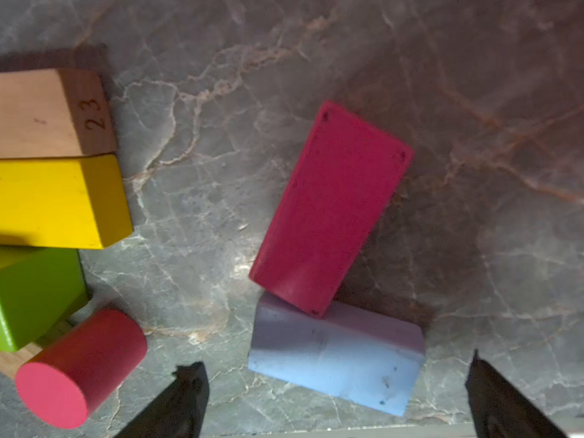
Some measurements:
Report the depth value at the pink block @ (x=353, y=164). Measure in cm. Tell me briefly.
8.2 centimetres or so.
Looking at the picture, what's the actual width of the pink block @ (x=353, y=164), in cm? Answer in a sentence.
It measures about 2.8 centimetres.
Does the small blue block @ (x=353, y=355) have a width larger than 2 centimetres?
yes
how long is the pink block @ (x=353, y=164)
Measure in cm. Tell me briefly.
close to 5.9 centimetres
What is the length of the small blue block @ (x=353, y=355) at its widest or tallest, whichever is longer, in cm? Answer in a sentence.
I'd guess 5.9 centimetres.
